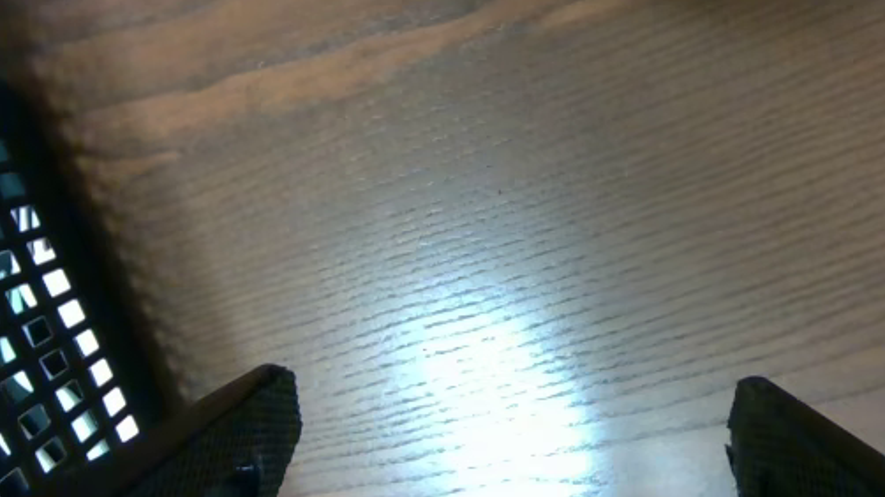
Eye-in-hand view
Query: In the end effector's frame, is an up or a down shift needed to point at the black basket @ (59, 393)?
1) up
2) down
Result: 2)
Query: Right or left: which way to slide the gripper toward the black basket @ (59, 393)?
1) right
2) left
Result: 2)
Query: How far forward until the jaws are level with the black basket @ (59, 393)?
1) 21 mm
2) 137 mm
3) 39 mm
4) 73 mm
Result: 4)
